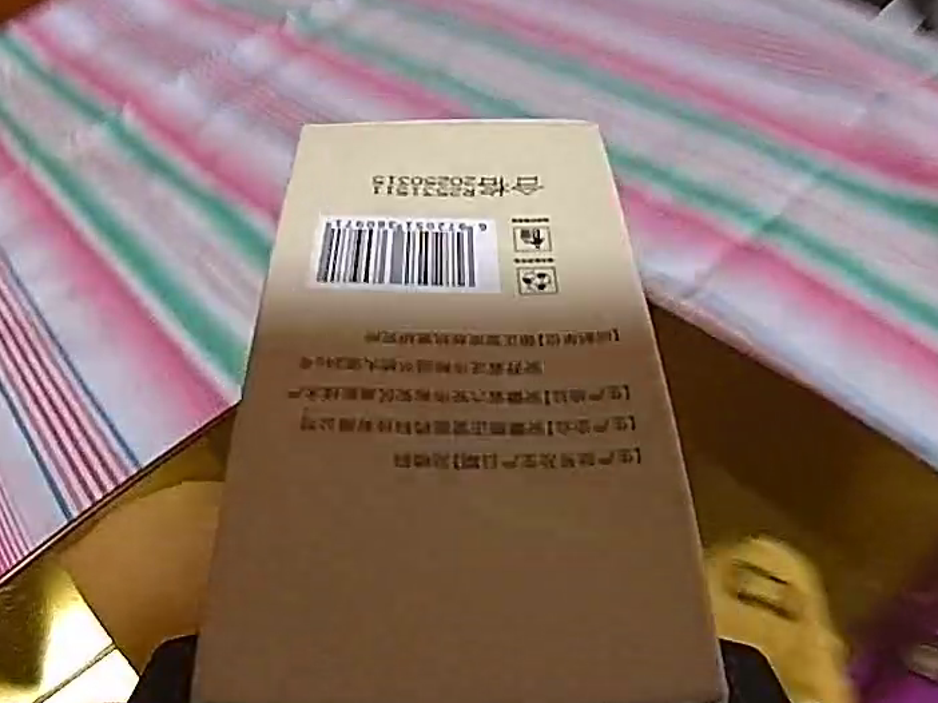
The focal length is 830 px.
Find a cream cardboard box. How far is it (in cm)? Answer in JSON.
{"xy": [456, 583], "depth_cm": 7.6}
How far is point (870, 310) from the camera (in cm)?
25.9
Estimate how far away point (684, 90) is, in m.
0.36
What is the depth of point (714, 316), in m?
0.27
